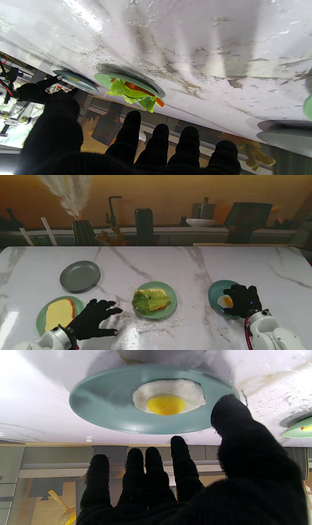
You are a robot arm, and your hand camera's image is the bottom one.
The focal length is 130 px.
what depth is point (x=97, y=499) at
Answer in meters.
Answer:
It's about 0.103 meters away.
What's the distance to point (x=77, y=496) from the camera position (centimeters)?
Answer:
Estimated at 42.3 centimeters.
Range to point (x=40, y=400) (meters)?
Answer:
About 0.163 meters from the camera.
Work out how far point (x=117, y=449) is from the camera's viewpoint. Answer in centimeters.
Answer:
That's 48.7 centimeters.
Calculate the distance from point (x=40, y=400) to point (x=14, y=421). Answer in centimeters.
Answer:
My estimate is 13.7 centimeters.
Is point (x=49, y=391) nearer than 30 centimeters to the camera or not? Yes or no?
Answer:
Yes.
